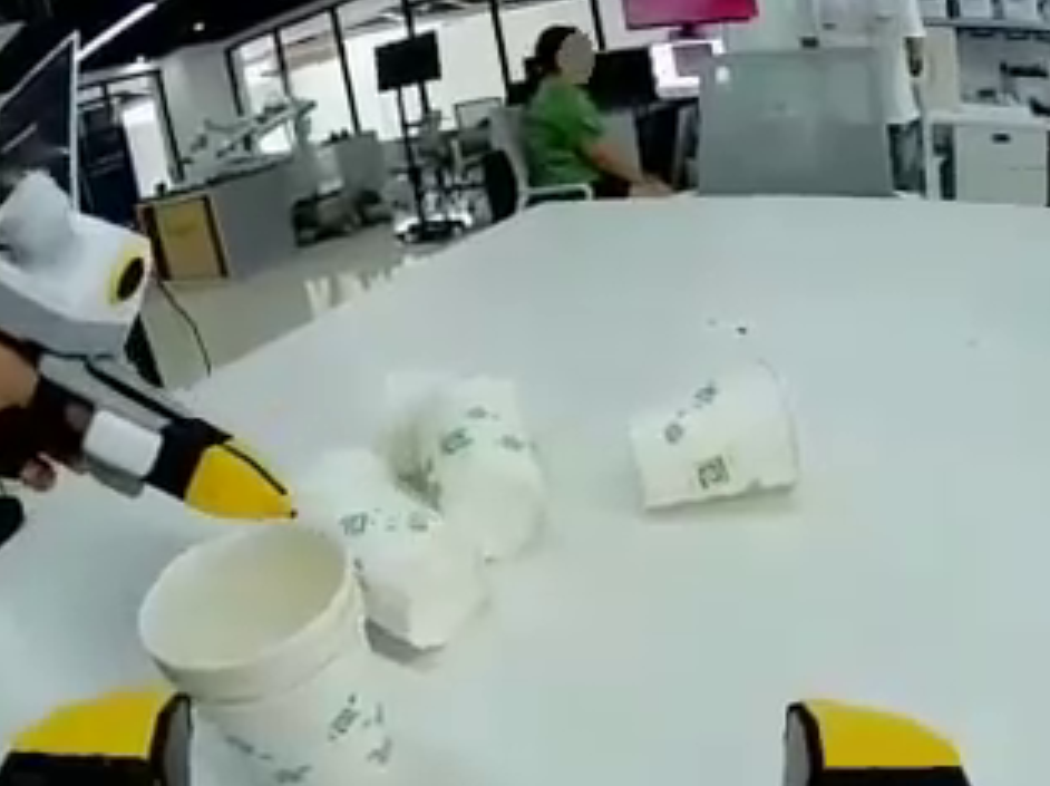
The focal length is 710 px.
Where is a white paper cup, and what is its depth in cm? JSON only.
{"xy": [416, 570], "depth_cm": 29.3}
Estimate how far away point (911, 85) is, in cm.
187.9
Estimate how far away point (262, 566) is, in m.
0.231
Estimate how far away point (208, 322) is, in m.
3.880
